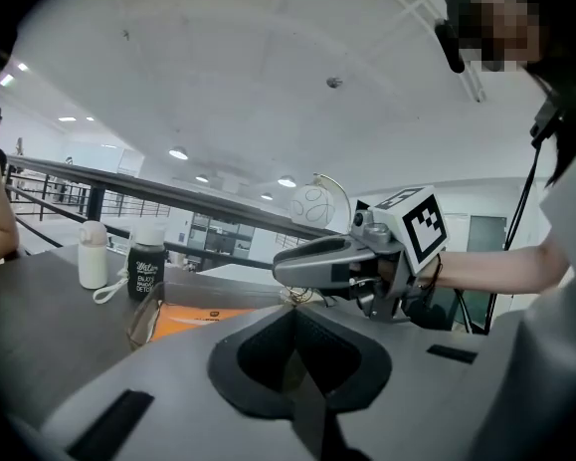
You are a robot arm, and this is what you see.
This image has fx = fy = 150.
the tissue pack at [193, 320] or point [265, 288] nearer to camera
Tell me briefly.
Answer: Should be the tissue pack at [193, 320].
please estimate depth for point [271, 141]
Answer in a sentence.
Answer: I'd say 12.1 feet.
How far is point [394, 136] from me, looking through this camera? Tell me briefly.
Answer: Looks like 7.3 feet.
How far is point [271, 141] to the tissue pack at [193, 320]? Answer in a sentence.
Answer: It comes to 14.2 feet.
